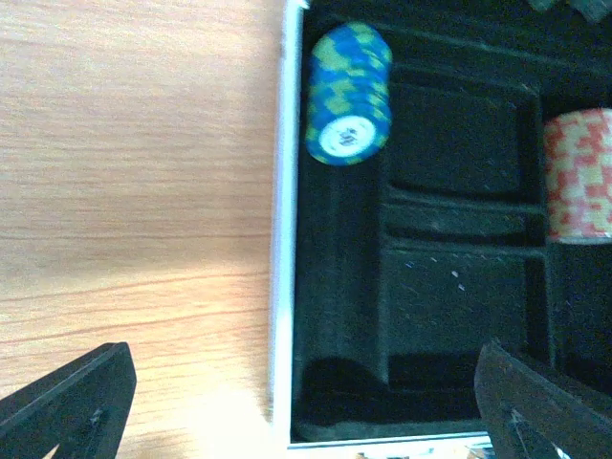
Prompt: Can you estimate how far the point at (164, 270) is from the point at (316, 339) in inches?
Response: about 3.1 in

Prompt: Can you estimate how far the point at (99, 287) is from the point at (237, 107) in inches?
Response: about 4.4 in

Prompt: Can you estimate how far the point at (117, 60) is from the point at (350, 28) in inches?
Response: about 4.6 in

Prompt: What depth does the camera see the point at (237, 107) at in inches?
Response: about 7.8 in

